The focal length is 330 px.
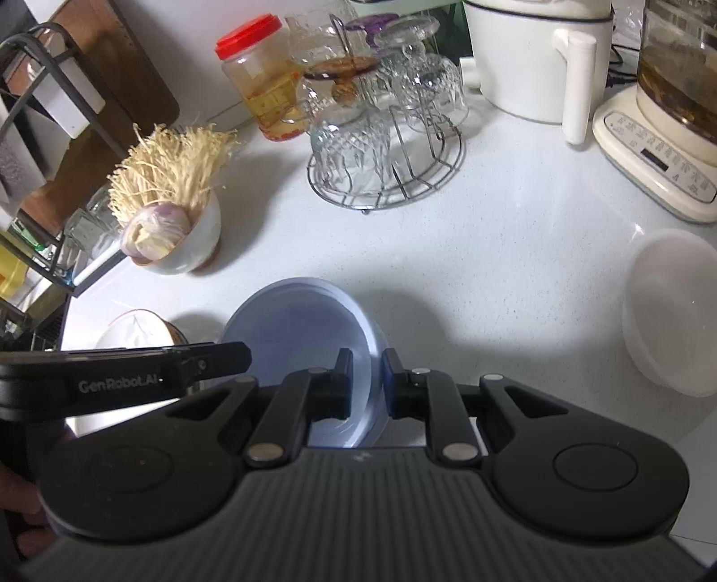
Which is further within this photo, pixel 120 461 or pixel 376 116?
pixel 376 116

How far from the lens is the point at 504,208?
0.26m

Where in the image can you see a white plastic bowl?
(672, 314)

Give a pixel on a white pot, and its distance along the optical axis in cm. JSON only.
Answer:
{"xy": [533, 63], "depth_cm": 24.0}

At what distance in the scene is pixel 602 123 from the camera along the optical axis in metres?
0.23

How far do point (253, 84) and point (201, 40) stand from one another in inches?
5.10

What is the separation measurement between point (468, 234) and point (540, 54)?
0.20 m

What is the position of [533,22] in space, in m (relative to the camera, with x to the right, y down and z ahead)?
(0.151, -0.226, 0.201)

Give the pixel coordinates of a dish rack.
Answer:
[71,91]

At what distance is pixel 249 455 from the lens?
0.175 feet

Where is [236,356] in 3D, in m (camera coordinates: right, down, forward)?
(-0.072, 0.046, 0.174)

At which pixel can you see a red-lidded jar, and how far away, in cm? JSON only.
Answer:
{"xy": [265, 81], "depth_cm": 35.6}

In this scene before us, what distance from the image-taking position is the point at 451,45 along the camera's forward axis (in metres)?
0.35

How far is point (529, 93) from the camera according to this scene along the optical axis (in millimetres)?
277

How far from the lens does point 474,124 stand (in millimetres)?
330

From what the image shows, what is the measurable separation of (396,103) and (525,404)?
23.7cm

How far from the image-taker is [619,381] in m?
0.17

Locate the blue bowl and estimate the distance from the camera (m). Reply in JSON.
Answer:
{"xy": [296, 327], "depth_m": 0.194}

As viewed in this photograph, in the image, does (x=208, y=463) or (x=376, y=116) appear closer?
(x=208, y=463)

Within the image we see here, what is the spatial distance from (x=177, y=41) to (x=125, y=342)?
40.9 centimetres

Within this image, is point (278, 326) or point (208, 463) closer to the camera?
point (208, 463)

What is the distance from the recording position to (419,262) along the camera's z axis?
10.30 inches
